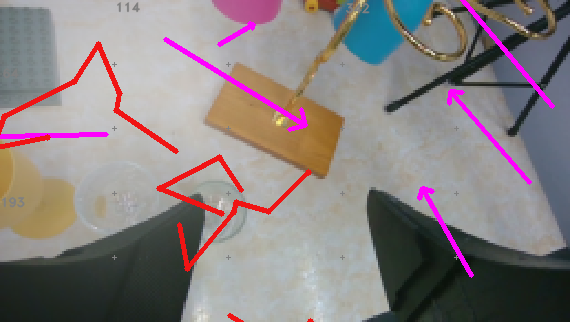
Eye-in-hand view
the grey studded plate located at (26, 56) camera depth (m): 0.387
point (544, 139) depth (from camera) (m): 0.712
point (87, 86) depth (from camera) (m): 0.414
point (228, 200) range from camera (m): 0.427
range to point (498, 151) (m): 0.664
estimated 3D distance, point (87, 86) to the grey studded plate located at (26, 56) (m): 0.077
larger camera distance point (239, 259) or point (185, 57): point (185, 57)
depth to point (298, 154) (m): 0.472
